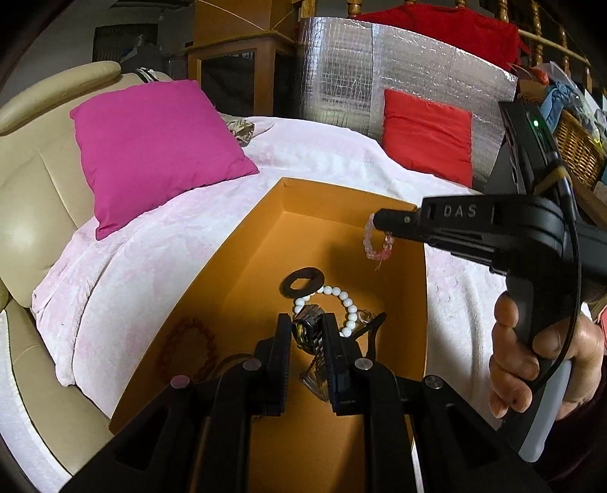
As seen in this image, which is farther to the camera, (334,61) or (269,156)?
(334,61)

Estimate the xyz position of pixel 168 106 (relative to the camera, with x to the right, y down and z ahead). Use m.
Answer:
(-0.307, -0.351, 0.379)

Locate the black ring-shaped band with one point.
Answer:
(304, 283)

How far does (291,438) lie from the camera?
148mm

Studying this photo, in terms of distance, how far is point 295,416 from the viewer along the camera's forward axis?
0.162 m

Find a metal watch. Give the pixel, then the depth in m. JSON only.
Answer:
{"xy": [308, 322], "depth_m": 0.125}

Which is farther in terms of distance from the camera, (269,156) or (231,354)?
(269,156)

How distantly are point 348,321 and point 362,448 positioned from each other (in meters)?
0.124

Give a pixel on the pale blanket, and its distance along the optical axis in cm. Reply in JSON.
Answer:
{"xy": [152, 258], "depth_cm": 29.0}

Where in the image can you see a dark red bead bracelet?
[188, 351]

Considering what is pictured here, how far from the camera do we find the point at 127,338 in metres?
0.203

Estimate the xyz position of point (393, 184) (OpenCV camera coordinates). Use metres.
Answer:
(0.209, -0.174, 0.488)

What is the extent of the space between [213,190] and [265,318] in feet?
1.074

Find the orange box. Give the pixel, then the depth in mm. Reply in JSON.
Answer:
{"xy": [266, 243], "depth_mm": 313}

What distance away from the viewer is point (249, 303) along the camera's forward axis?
24.3 centimetres

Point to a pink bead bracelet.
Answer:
(374,243)

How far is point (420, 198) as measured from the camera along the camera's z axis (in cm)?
46.6

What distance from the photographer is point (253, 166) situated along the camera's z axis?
52.7cm

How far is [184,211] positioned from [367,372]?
16.27 inches

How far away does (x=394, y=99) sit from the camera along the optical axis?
75.2 cm

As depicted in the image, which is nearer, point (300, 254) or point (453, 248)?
point (453, 248)

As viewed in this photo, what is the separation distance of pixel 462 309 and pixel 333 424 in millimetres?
214

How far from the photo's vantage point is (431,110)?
0.714 meters
